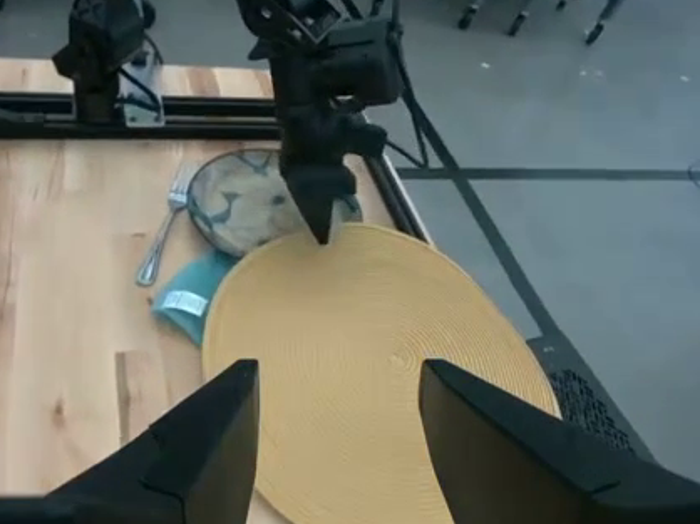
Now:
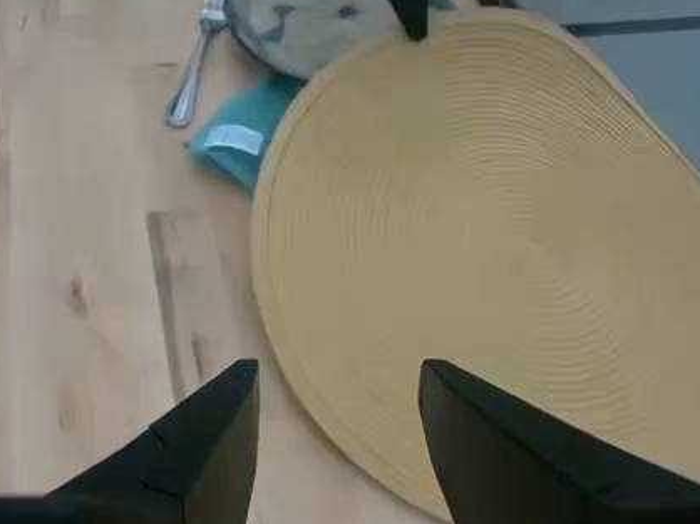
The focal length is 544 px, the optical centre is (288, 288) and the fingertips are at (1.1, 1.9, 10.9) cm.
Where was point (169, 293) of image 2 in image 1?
[127, 415]
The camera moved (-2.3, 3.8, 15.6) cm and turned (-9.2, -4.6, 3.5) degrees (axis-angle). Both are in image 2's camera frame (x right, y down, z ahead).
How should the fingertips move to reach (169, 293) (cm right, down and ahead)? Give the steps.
Same point in image 1: (127, 415)
Lens distortion: small
Corrected for the turn = (127, 415) rotated by (9.2, 4.6, -3.5) degrees = (182, 332)
Parallax in y = 332 - 293 = 39 px
Pixels from centre = 332 - 288 = 44 px
Depth = (focal length × move down - pixels from centre × move ahead) / parallax = (544 × 3.8 - 44 × 15.6) / 39 = (2067.2 - 686.4) / 39 = 1380.8 / 39 = 35.4 cm
Right of the camera = (x - centre x) × depth / focal length = (169 - 288) × 35.4 / 544 = -7.7 cm
Down from the camera = (y - centre y) × depth / focal length = (293 - 288) × 35.4 / 544 = 0.3 cm
Offset = (right, down, depth) - fingertips = (-7.7, 0.3, 35.4) - (1.1, 1.9, 10.9) = (-8.8, -1.6, 24.5) cm
Between the fingers? no
